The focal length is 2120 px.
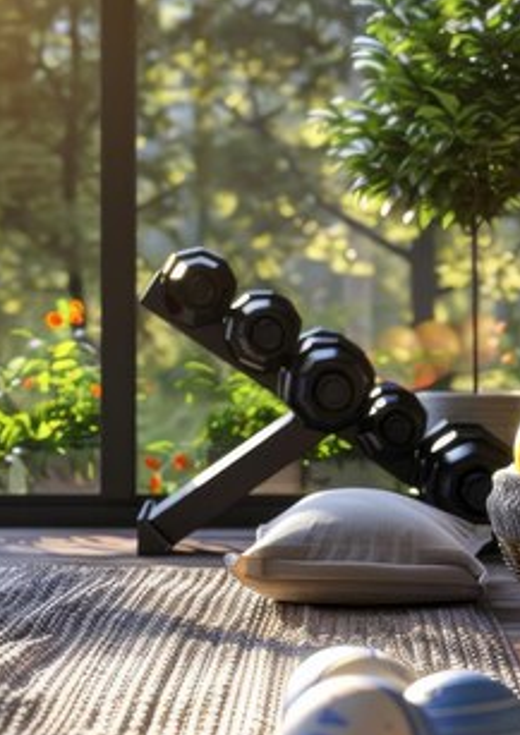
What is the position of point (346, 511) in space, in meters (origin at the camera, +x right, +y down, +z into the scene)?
(0.12, 0.20, 3.06)

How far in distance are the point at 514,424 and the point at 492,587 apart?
0.77 meters

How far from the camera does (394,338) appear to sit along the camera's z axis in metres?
6.37

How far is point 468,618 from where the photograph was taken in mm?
2917

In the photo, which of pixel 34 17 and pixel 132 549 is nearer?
pixel 132 549

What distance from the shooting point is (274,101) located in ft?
21.3

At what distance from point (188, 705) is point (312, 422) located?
1.33 meters

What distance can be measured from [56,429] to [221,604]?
5.85ft

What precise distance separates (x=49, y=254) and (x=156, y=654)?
3906 mm

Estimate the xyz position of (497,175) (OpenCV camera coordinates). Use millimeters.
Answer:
(443, -358, 3962)

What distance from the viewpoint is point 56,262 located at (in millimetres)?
6419

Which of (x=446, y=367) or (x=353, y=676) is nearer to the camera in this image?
(x=353, y=676)

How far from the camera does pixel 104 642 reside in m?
2.71

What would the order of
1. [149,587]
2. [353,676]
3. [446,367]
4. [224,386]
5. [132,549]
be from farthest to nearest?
[446,367] > [224,386] > [132,549] > [149,587] > [353,676]

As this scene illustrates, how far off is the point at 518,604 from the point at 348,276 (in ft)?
11.1

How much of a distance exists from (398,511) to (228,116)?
3.52 meters

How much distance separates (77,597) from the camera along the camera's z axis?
3.08m

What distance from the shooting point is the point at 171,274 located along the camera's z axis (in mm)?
3604

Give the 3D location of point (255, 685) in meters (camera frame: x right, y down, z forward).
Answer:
(-0.01, 0.35, 2.38)

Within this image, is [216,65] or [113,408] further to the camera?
[216,65]

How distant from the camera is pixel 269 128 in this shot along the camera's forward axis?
6476 mm

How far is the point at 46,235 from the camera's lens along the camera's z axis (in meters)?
6.44

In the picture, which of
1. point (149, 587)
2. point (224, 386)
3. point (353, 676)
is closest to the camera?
point (353, 676)
